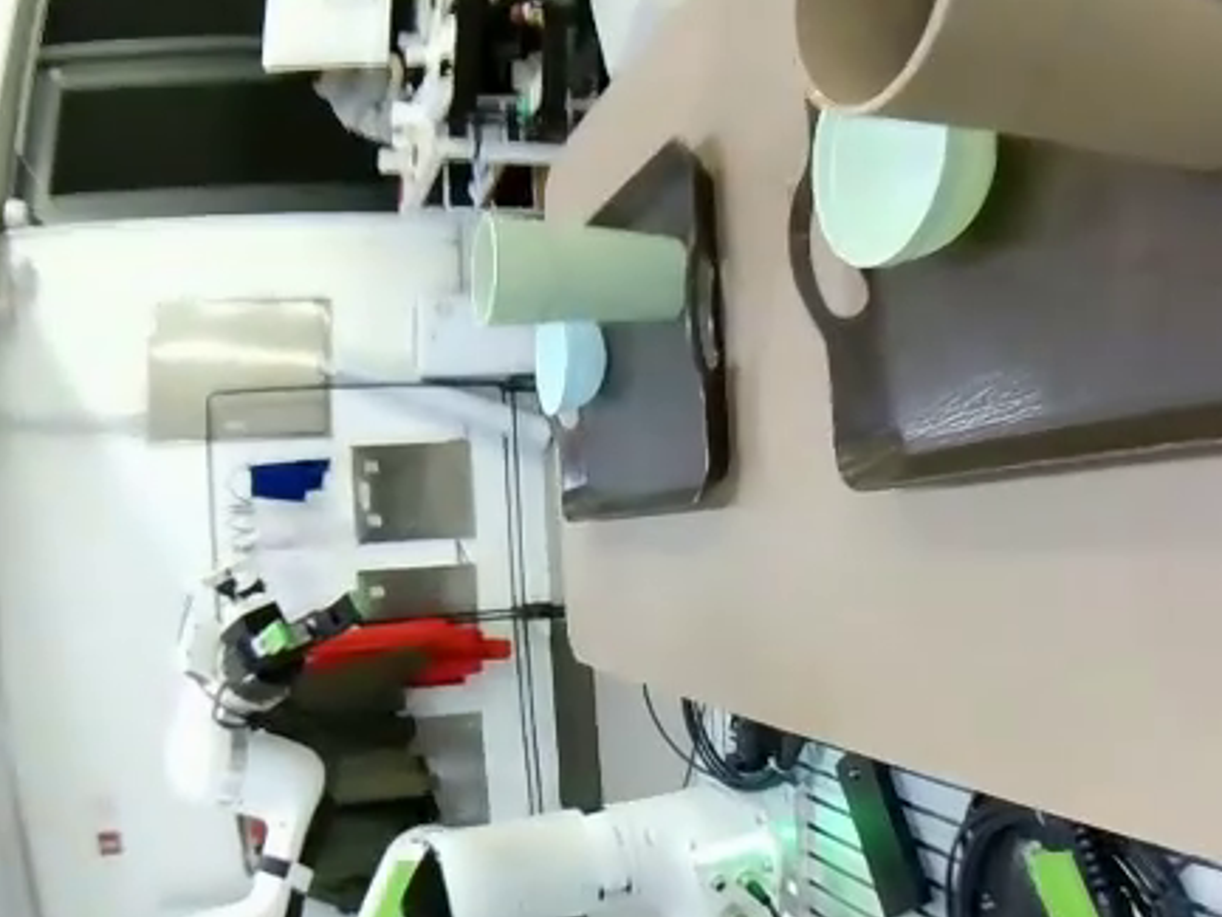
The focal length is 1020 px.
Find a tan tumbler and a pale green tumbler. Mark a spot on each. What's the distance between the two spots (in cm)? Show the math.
Tan tumbler: pixel (958, 4), depth ≈ 22.6 cm
Pale green tumbler: pixel (537, 272), depth ≈ 71.7 cm
Gap in the image plane ≈ 20.9 cm
Depth gap = 71.7 − 22.6 = 49.1 cm
Straight-line distance = √(gap in the image plane² + depth gap²) = √(20.9² + 49.1²) = 53.4 cm
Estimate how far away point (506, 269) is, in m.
0.70
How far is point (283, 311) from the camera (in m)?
3.93
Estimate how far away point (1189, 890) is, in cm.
54.7
